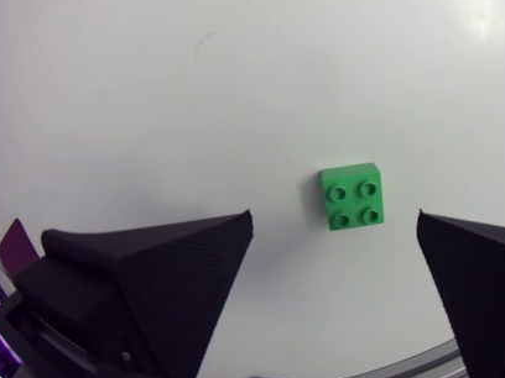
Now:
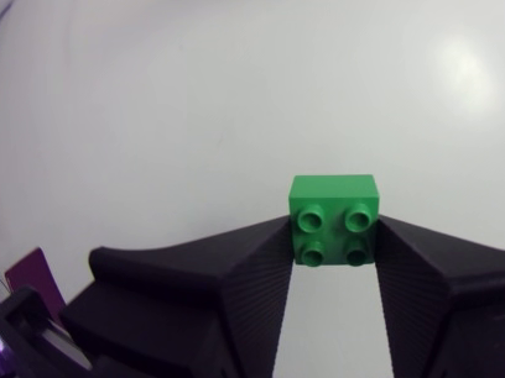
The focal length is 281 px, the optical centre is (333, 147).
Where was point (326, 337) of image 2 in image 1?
[344, 302]
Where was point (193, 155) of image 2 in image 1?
[163, 71]
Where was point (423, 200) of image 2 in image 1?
[475, 129]
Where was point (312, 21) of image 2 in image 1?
out of view
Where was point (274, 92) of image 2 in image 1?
out of view
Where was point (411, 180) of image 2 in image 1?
[462, 102]
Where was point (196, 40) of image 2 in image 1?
out of view
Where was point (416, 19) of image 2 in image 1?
out of view
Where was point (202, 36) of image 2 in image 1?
out of view
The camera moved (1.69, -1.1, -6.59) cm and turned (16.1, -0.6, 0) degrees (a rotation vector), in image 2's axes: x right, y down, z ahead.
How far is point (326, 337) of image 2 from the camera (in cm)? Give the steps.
Match in image 1: (344, 302)
Lens distortion: too large to triangulate
Depth by eye ≈ 21.2 cm
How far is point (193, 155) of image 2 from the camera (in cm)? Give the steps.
Match in image 1: (163, 71)
Lens distortion: too large to triangulate
Depth by eye ≈ 22.1 cm
